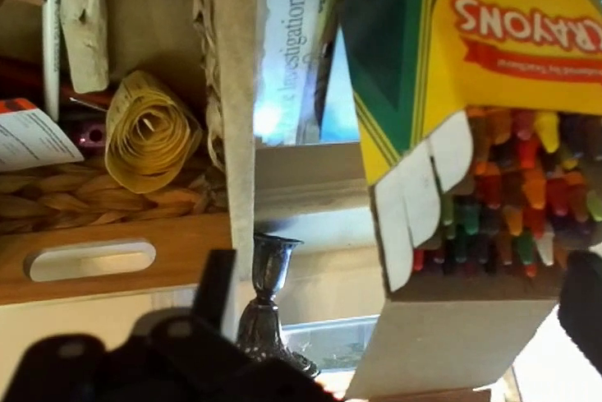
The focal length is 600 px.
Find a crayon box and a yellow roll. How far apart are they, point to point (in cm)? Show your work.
Crayon box: pixel (505, 84), depth ≈ 18.1 cm
Yellow roll: pixel (152, 138), depth ≈ 35.3 cm
Gap across the image ≈ 14.4 cm
Depth gap = 35.3 − 18.1 = 17.2 cm
Distance = √(gap across the image² + depth gap²) = √(14.4² + 17.2²) = 22.4 cm
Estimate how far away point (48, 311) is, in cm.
41.8
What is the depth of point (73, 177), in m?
0.38
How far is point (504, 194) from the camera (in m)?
0.19
